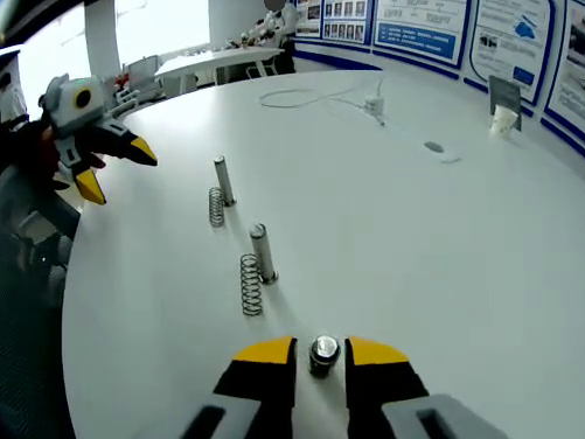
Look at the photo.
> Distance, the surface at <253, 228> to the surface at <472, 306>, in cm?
19.5 cm.
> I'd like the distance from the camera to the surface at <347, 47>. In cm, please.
258.0 cm.
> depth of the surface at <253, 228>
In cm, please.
16.4 cm.
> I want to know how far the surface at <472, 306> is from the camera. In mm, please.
164 mm.
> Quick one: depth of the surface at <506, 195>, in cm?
27.4 cm.
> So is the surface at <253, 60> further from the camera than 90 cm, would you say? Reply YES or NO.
YES.
